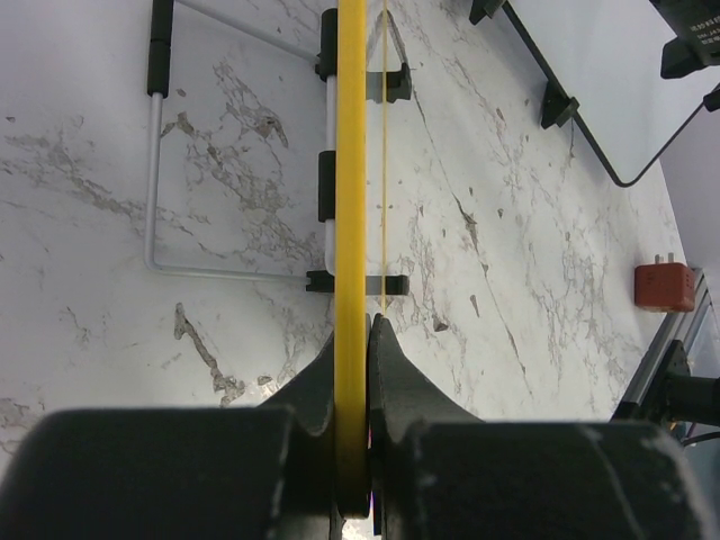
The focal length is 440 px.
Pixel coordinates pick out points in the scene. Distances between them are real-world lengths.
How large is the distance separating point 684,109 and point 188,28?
0.564 metres

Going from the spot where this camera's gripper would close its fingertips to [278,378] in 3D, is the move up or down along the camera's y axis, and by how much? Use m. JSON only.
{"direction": "down", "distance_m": 0.046}

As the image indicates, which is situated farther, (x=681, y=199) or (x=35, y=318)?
(x=681, y=199)

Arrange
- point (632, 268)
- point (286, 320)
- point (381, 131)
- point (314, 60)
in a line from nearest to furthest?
1. point (286, 320)
2. point (314, 60)
3. point (381, 131)
4. point (632, 268)

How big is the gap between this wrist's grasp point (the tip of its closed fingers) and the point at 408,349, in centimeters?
19.0

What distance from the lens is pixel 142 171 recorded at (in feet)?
0.744

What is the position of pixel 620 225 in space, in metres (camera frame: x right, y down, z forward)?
(0.343, -0.062, 0.591)

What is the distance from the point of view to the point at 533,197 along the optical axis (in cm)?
45.9

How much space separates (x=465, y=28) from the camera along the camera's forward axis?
410 mm

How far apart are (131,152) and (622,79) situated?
0.492 metres

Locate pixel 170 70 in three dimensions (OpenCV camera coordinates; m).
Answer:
(-0.108, -0.110, 0.239)

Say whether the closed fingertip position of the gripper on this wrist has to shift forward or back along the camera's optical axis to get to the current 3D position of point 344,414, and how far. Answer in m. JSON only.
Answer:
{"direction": "back", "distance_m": 0.076}

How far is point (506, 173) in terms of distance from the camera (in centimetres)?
43.3

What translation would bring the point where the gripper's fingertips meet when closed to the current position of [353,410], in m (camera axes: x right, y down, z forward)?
(-0.001, 0.008, -0.065)

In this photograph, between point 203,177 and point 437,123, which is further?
point 437,123

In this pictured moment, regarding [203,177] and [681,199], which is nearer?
[203,177]

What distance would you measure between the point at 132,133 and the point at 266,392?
6.25 inches

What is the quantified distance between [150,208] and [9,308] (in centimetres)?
7.5

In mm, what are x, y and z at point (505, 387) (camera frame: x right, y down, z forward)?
(127, 106, 403)

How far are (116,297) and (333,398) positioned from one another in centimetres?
17.5

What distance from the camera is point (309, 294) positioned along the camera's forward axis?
283 mm

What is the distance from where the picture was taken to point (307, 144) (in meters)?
0.292

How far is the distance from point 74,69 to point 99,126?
0.093 ft

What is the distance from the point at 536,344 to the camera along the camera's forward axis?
1.444 ft

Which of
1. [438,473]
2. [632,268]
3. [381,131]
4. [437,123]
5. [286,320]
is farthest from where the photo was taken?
[632,268]

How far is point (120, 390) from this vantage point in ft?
0.698

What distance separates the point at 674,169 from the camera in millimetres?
742
